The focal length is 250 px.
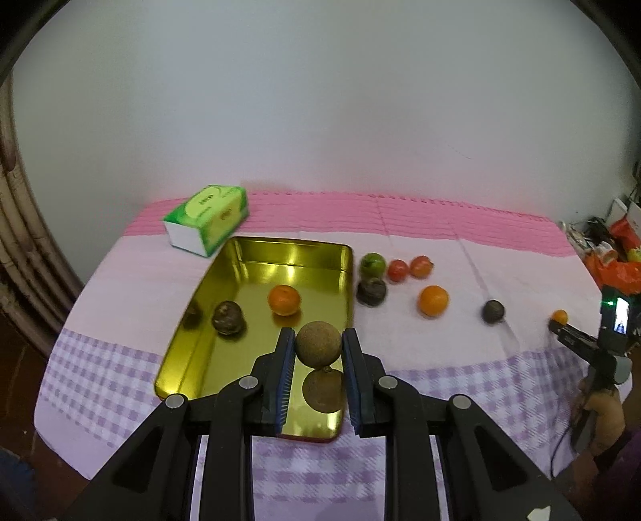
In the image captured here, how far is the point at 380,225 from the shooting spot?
1.429 ft

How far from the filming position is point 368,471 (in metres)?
0.17

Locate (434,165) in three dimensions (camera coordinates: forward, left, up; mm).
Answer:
(459, -251, 232)

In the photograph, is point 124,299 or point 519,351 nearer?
point 519,351

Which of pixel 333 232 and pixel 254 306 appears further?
pixel 333 232

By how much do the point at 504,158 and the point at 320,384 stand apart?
0.63 meters

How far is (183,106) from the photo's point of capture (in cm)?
36.3

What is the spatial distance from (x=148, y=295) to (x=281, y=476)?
304 millimetres

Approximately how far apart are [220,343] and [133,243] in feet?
1.07

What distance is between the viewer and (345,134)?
42.8cm

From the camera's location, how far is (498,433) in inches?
1.76

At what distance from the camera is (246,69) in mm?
324

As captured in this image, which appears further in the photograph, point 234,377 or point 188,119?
point 188,119

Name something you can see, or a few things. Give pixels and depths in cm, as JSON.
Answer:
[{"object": "dark fruit", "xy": [227, 318], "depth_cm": 26.2}, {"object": "green fruit", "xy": [373, 263], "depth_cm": 31.9}, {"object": "round brown fruit", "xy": [319, 345], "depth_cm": 10.5}, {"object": "gold metal tray", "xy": [257, 257], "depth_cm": 34.8}, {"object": "green tissue box", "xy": [208, 219], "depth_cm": 34.6}]

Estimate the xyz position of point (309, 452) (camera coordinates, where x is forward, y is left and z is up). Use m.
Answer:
(0.183, 0.008, -0.164)

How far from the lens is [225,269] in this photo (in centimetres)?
32.4

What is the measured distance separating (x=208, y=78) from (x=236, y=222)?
0.30 meters

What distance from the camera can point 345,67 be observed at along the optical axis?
32.7 cm
